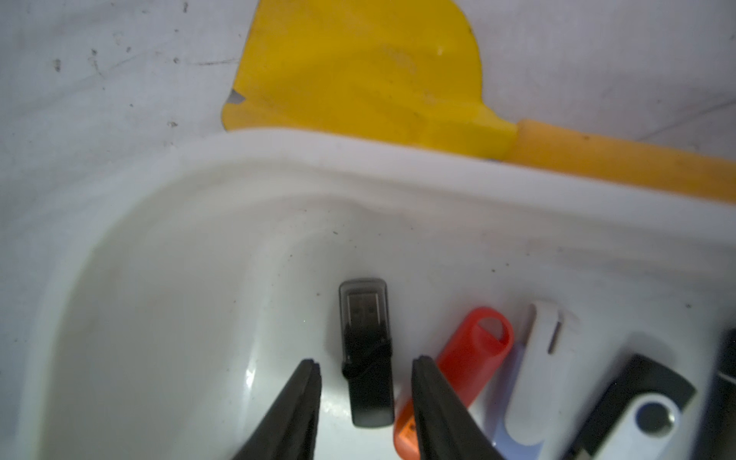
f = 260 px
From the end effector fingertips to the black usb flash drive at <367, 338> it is 1.1 cm.
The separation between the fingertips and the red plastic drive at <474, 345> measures 4.1 cm.
